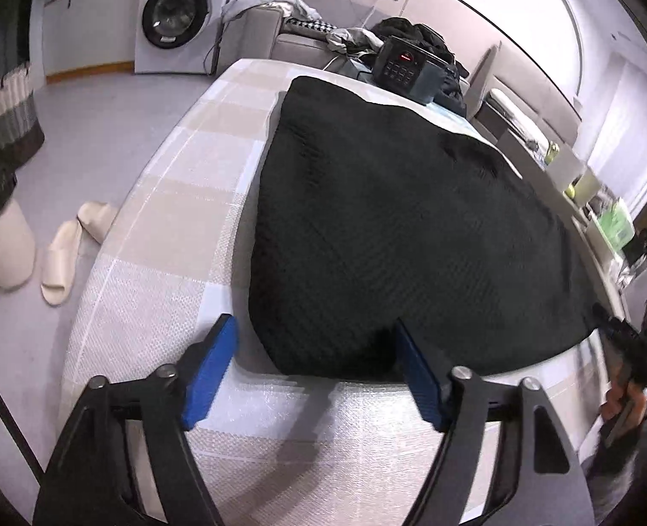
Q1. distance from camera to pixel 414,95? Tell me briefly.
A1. About 80.0 cm.

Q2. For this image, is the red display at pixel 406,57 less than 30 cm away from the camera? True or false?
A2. False

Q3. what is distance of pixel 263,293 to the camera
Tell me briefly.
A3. Around 12.8 cm.

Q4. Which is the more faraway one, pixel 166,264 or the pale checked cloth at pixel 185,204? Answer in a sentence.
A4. The pale checked cloth at pixel 185,204 is further away.

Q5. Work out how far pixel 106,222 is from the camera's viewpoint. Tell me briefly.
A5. Somewhere near 52.8 cm.

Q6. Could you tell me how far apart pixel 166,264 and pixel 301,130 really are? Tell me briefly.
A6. Approximately 17.5 cm.

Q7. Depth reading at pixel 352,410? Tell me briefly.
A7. 12.1 cm or so.

